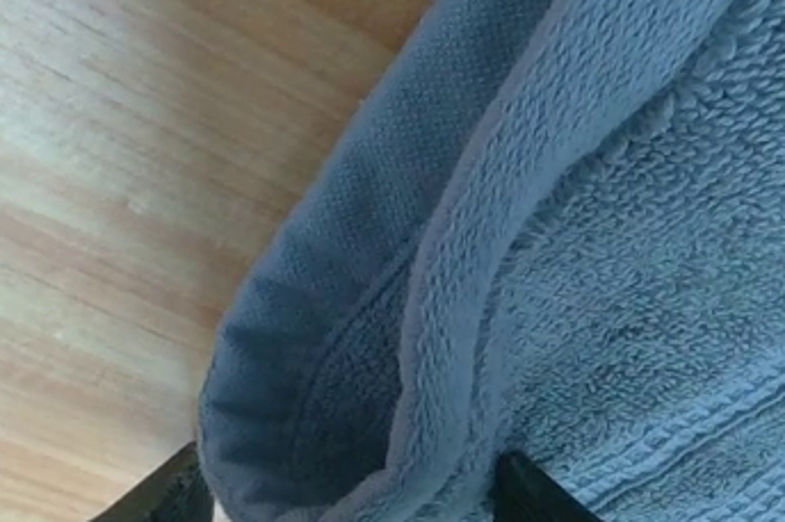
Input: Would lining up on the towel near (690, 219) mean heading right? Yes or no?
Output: Yes
